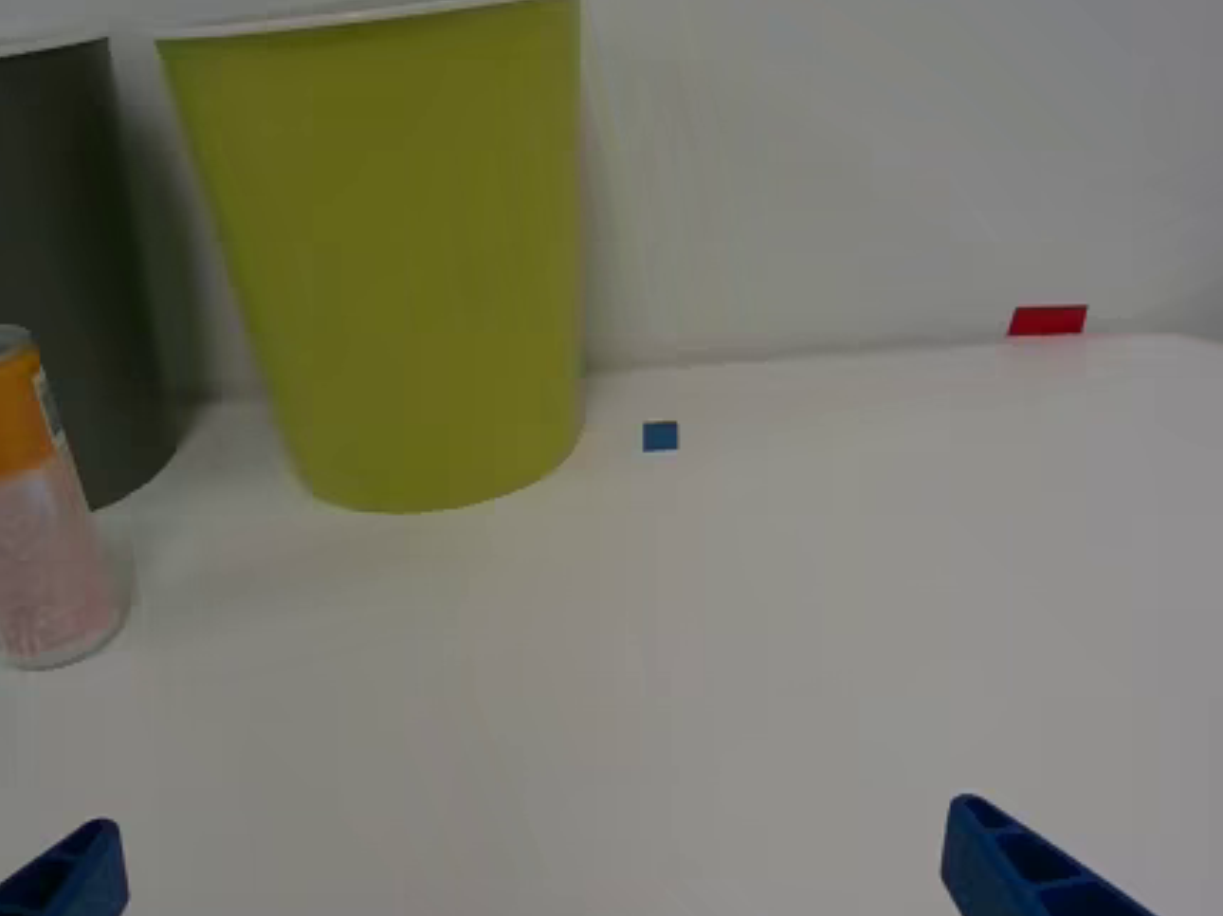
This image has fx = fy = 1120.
Find the light green bin. Give the pixel, then the depth in mm.
(393, 248), 480 mm
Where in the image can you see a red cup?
can't see any red cup
Find a can and give the pixel.
(9, 493)
